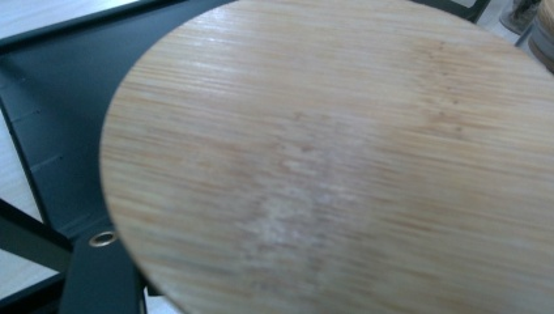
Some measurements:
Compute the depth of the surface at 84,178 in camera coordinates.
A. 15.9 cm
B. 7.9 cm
A.
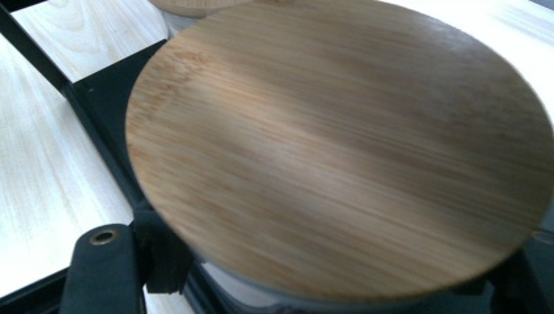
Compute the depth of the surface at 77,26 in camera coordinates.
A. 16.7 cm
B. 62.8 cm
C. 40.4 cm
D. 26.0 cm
D.
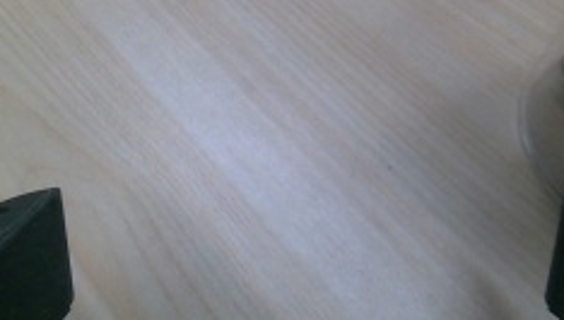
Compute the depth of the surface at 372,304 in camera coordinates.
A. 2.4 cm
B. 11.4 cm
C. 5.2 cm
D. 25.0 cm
B.
